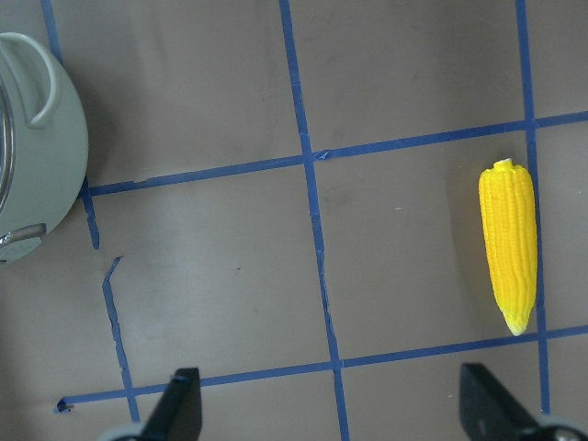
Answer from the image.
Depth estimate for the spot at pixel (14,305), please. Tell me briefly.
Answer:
The spot at pixel (14,305) sits about 49 cm away.
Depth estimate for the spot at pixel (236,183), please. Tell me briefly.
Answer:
The spot at pixel (236,183) sits about 46 cm away.
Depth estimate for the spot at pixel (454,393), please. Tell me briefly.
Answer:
The spot at pixel (454,393) sits about 50 cm away.
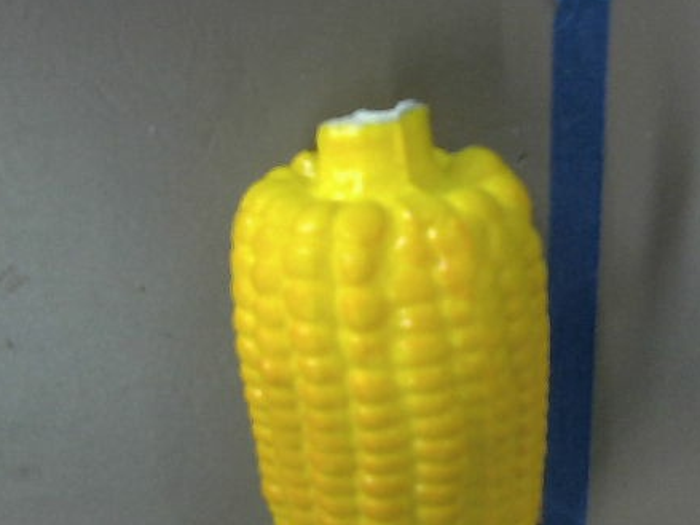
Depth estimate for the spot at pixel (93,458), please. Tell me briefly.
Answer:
The spot at pixel (93,458) sits about 16 cm away.
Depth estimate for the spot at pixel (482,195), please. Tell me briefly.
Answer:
The spot at pixel (482,195) sits about 11 cm away.
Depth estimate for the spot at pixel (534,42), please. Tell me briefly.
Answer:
The spot at pixel (534,42) sits about 13 cm away.
